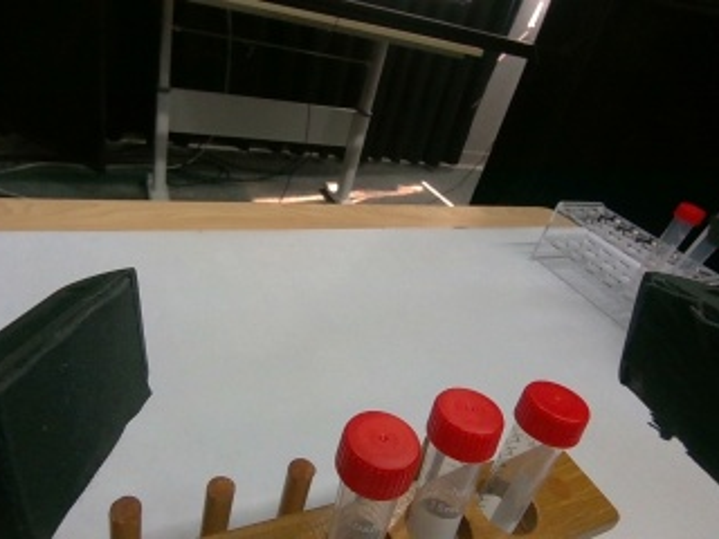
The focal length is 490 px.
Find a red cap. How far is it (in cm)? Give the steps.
Location: (378, 450)
Edges: (364, 497), (391, 416)
Size in pixels = √((391 − 364)² + (497 − 416)²) = 85 px
True size ≈ 2.2 cm
Depth = focal length × true size / size in pixels = 490 × 2.2 / 85 = 12.7 cm
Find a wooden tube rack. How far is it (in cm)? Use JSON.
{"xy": [574, 510], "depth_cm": 18.0}
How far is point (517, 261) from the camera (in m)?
0.556
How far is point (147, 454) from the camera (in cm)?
25.0
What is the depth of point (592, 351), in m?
0.433
